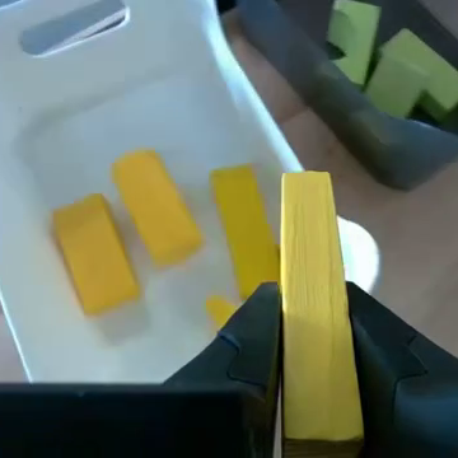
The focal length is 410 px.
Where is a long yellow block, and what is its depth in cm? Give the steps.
Location: (314, 299)
Edge pixels: (283, 315), (349, 314)
Apparent size = √((349 − 283)² + (315 − 314)²) = 66 px
Actual size ≈ 1.4 cm
Depth = focal length × actual size / apparent size = 410 × 1.4 / 66 = 8.7 cm
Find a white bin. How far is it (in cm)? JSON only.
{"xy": [0, 166], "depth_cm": 23.5}
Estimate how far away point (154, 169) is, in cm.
24.5
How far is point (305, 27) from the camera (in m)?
0.297
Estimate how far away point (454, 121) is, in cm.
27.5
